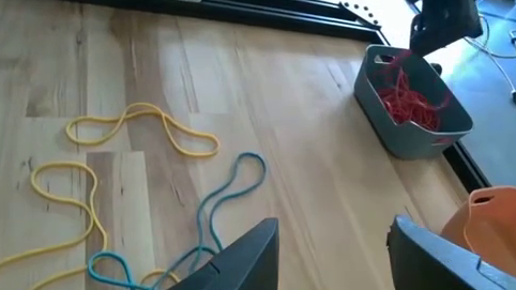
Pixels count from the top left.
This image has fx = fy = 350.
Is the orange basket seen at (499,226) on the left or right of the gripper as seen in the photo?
right

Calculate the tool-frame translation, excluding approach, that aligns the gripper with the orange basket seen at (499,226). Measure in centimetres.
right by 20.7 and down by 13.8

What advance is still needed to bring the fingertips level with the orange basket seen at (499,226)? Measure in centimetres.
24.7

